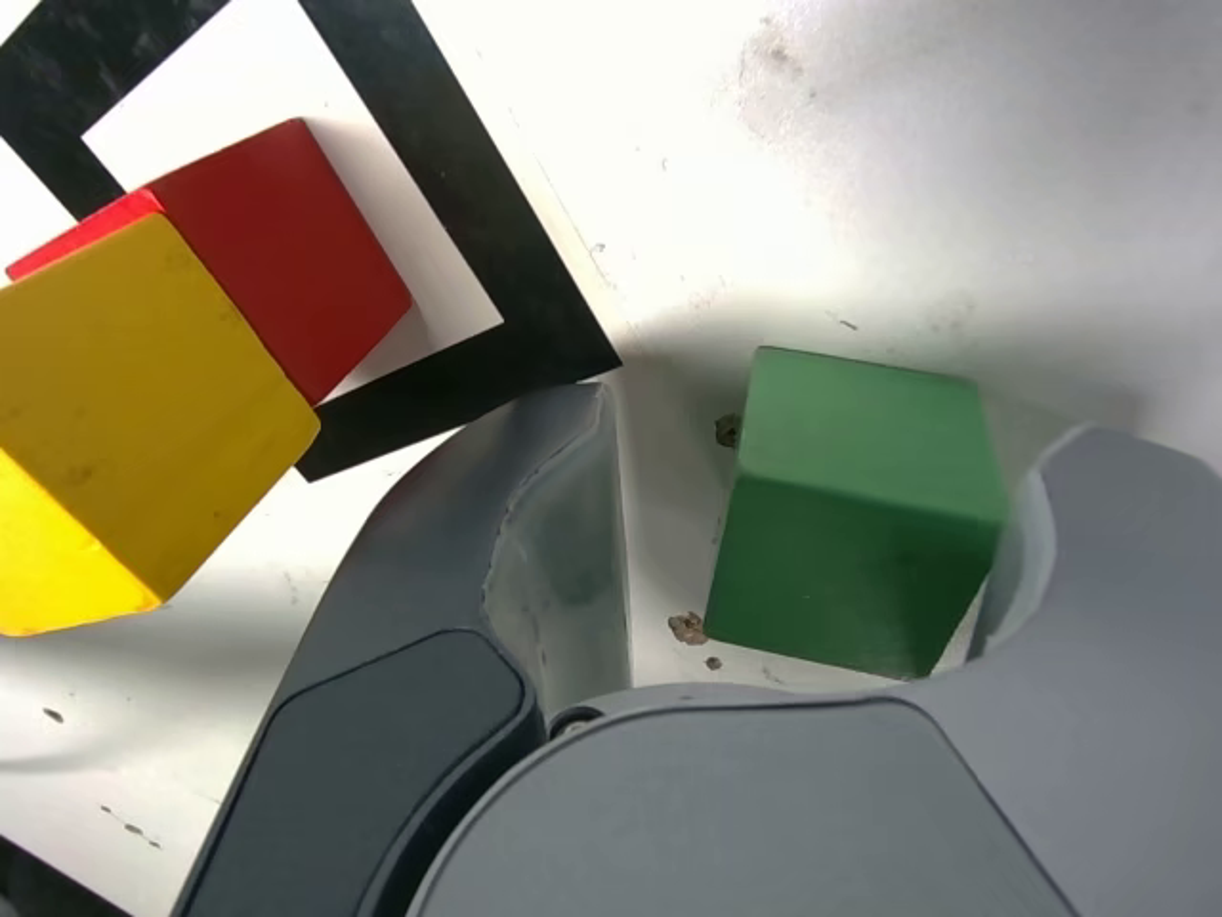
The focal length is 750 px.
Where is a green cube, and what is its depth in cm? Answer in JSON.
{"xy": [867, 501], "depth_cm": 10.9}
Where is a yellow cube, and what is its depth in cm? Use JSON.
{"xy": [149, 419], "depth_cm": 9.8}
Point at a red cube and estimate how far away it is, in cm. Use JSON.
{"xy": [264, 211], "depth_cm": 12.3}
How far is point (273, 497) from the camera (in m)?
0.205
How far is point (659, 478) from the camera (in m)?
0.168
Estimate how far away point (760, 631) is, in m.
0.129
